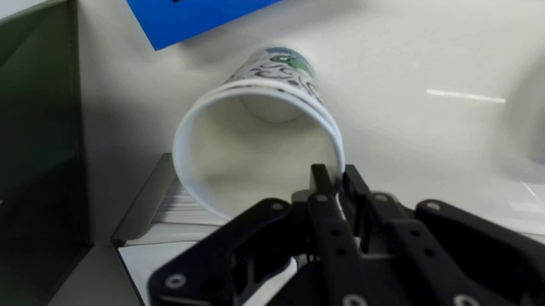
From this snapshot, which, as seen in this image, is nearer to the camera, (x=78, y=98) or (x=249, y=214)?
(x=249, y=214)

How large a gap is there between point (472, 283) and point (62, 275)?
43.3cm

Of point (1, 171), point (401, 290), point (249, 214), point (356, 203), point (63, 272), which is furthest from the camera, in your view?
point (63, 272)

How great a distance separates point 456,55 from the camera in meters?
0.25

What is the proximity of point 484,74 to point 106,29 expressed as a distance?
309 millimetres

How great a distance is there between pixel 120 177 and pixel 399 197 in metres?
0.31

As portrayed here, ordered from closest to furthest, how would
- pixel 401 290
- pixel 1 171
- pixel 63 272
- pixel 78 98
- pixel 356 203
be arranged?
pixel 401 290 → pixel 356 203 → pixel 1 171 → pixel 78 98 → pixel 63 272

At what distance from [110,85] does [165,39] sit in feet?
0.34

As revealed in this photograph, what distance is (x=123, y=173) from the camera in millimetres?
344

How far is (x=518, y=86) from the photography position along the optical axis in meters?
0.26

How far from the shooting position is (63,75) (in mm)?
260

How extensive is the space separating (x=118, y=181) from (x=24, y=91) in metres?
0.14

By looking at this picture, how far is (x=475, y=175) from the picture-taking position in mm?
312

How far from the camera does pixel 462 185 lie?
0.32 m

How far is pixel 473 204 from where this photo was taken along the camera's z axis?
333 mm

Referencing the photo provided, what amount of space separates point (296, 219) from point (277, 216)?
12 mm

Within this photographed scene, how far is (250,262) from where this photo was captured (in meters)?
0.11

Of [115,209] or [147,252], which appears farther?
[115,209]

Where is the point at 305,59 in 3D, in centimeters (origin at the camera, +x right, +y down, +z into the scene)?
(2.4, -7.5, 24.7)

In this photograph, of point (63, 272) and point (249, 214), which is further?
point (63, 272)

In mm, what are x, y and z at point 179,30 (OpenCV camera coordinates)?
(-64, -83, 210)

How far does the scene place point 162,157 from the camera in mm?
317

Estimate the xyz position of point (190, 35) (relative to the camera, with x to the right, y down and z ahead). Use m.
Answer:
(-0.057, -0.081, 0.212)
